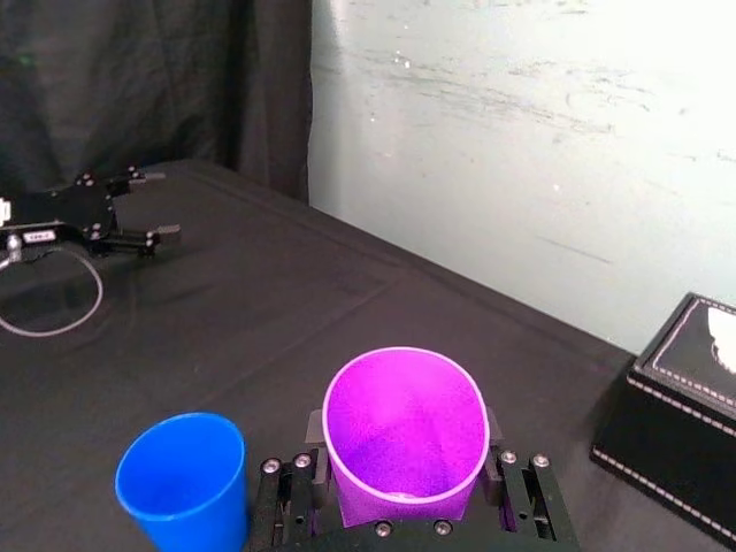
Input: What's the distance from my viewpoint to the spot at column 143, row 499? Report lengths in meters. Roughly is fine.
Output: 0.24 m
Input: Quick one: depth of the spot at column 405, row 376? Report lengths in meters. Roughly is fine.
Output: 0.18 m
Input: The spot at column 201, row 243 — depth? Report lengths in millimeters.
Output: 599 mm
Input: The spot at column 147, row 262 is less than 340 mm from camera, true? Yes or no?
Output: no
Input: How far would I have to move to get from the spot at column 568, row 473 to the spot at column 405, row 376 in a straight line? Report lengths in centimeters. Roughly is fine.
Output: 22 cm
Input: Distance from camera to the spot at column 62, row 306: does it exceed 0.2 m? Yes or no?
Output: yes
